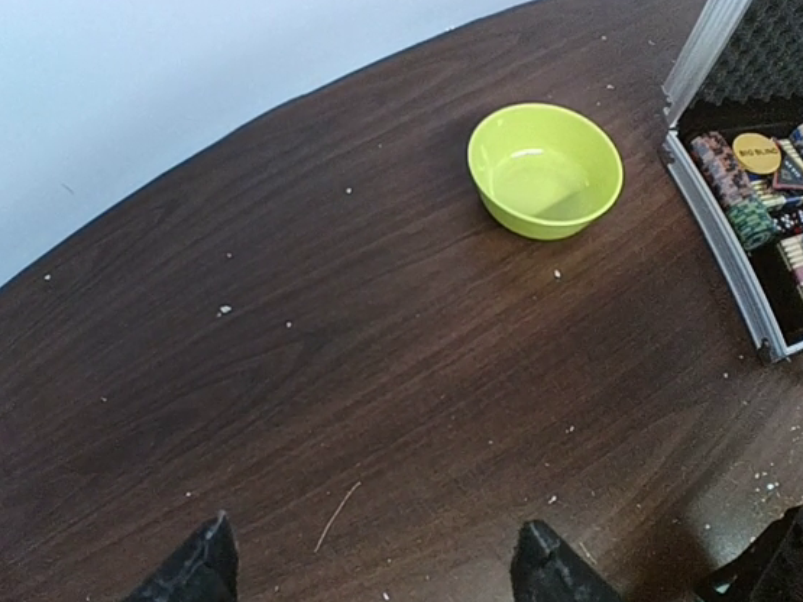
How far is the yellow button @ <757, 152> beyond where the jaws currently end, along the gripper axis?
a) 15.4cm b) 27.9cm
b
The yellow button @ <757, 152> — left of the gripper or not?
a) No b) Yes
a
